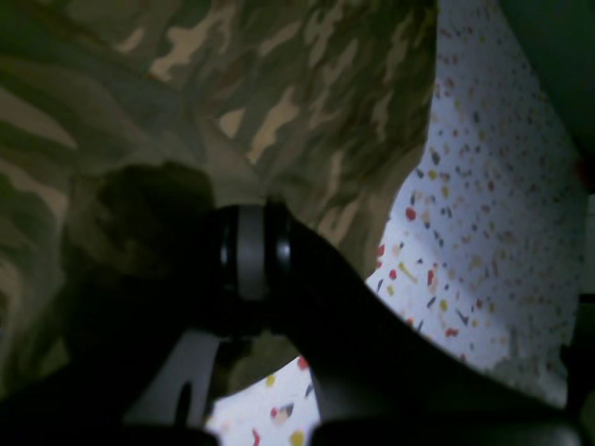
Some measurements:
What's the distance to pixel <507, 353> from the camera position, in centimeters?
Approximately 42.1 centimeters.

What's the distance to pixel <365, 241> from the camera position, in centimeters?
Approximately 28.2 centimeters.

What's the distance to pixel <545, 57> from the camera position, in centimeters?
Approximately 57.9 centimeters.

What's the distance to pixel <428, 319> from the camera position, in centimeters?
Approximately 33.2 centimeters.

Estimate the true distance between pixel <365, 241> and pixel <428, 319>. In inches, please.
About 4.4 inches, straight-line.

